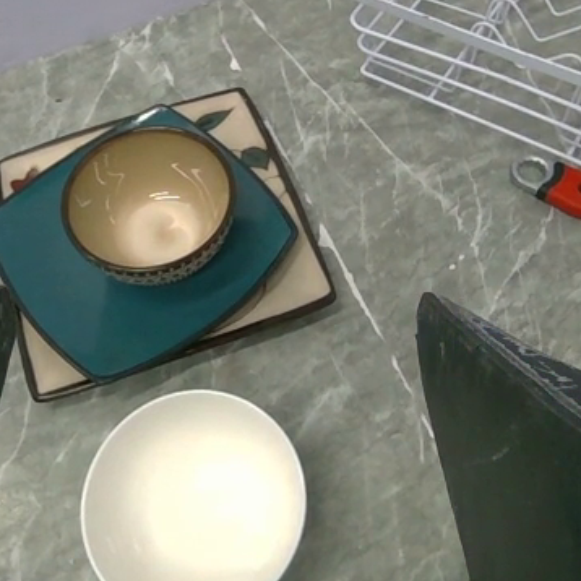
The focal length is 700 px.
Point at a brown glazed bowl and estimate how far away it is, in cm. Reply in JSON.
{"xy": [150, 184], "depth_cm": 48.6}
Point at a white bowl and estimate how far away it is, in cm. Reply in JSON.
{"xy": [193, 495], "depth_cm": 40.2}
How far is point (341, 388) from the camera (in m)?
0.452
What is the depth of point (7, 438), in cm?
45.6
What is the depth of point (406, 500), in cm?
41.1
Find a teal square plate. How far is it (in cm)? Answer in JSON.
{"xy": [116, 325], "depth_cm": 45.5}
